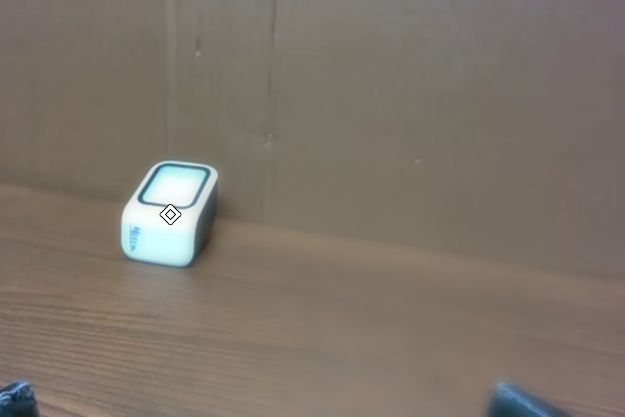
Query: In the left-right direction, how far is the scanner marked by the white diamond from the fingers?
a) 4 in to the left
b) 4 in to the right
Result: a
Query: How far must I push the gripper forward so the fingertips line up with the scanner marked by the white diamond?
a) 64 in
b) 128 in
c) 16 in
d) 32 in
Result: c
